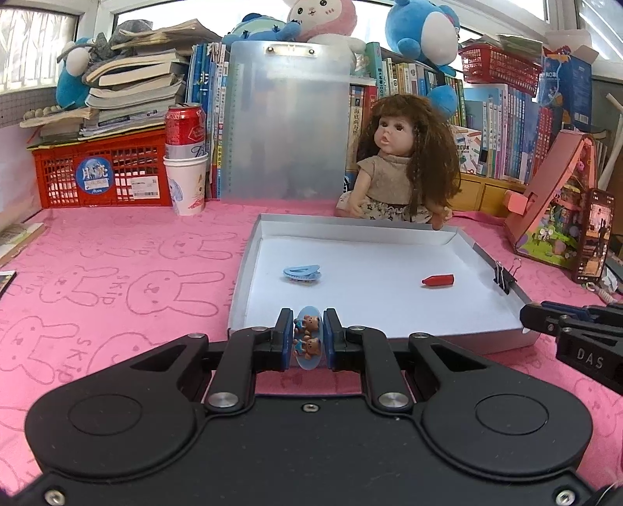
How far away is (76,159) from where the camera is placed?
43.7 cm

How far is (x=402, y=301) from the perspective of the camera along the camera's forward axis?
29.3 cm

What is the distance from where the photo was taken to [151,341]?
21.1 cm

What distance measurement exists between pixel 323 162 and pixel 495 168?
40.4 centimetres

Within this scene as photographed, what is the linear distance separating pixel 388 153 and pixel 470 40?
46.0 cm

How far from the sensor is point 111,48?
0.40 m

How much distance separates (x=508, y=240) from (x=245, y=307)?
1.659ft

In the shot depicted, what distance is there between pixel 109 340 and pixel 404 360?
0.24 meters

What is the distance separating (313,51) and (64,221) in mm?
569

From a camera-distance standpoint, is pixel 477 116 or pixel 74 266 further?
pixel 477 116

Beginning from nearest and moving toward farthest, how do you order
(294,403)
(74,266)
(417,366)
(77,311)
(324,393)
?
(294,403), (417,366), (324,393), (77,311), (74,266)

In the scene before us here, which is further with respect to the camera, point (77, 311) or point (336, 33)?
point (336, 33)

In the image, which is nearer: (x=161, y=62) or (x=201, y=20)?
(x=161, y=62)

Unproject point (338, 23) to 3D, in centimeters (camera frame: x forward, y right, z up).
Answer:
(48.0, 5.9, 46.7)

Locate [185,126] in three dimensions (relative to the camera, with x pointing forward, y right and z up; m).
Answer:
(0.387, -0.189, 0.181)

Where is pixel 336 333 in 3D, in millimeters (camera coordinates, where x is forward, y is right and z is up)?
(111, 10, -35)

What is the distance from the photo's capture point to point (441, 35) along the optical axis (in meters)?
0.46

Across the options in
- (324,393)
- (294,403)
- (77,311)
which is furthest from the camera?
(77,311)

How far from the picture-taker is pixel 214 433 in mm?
48

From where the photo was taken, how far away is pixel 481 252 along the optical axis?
350mm

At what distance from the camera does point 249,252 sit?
0.31 m

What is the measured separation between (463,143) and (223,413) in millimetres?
633

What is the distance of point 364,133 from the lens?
1.518ft
